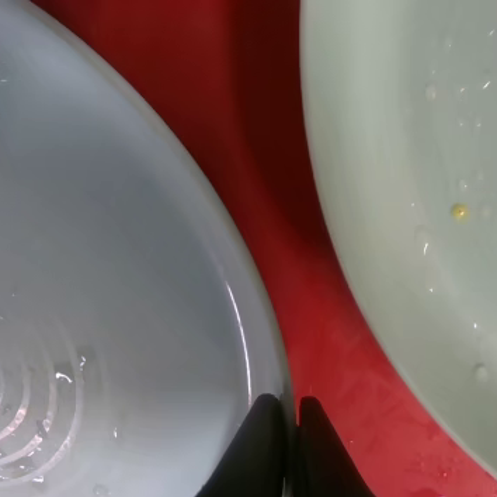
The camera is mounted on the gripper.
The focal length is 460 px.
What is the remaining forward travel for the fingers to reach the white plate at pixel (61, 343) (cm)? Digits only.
2.0

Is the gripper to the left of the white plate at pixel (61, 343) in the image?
No

